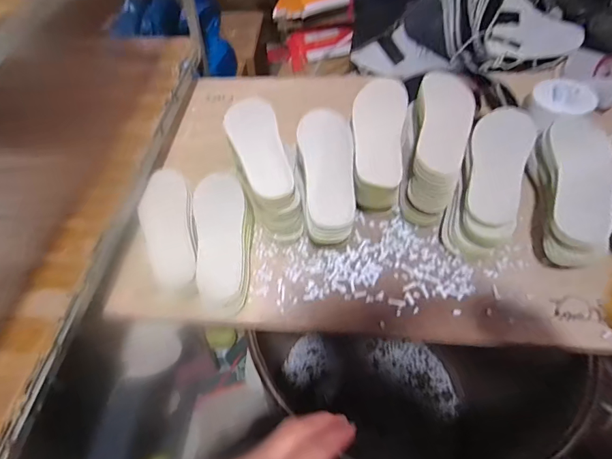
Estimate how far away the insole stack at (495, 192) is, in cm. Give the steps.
Opposite edges: (519, 109), (469, 258)
Real span ≈ 25.1 cm
Span in the image = √((519 − 469)² + (258 − 109)²) = 157 px
Focal length ≈ 390 px
Distance from the camera = focal length × real span ÷ span in the image = 390 × 25.1 ÷ 157 = 62.4 cm
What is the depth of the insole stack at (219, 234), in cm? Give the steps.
Opposite edges: (221, 172), (228, 314)
Real span ≈ 22.7 cm
Span in the image = √((228 − 221)² + (314 − 172)²) = 142 px
Distance from the camera = focal length × real span ÷ span in the image = 390 × 22.7 ÷ 142 = 62.3 cm
